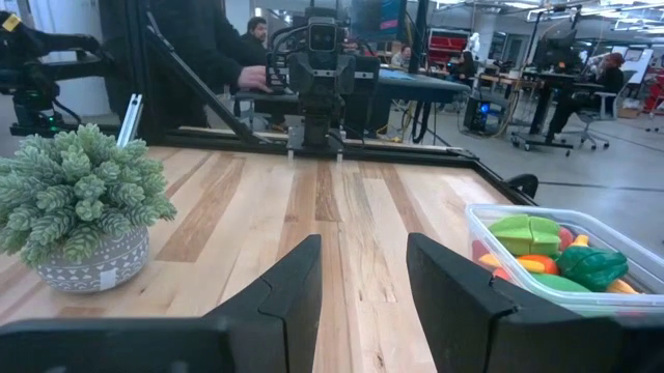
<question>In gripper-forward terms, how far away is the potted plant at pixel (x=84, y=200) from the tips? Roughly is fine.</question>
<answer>149 millimeters more.</answer>
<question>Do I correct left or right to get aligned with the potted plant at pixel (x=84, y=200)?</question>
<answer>Hmm, left.</answer>
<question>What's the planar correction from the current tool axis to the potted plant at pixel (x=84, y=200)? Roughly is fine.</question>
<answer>You'd move 209 millimeters to the left and 46 millimeters down.</answer>
